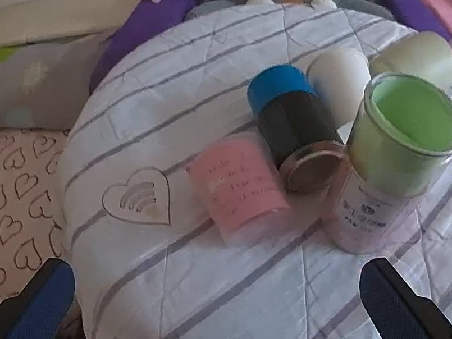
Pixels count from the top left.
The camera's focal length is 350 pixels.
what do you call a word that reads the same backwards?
A palindrome
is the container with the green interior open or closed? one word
Open
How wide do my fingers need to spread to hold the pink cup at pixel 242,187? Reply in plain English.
Best guess: 0.06 metres.
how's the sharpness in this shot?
Soft and slightly blurry
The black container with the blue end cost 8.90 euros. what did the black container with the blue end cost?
It cost 8.90 euros.
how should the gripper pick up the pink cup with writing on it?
Grip it gently around the sides so the thin-looking wall doesn't get squeezed out of shape.
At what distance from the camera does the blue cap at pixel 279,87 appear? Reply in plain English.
Maybe 0.31 metres.
